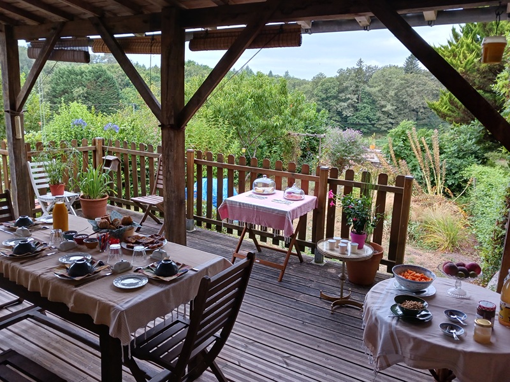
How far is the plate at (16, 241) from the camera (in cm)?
254.8
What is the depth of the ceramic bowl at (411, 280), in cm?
210.2
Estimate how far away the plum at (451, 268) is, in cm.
204.5
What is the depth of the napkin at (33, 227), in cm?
280.3
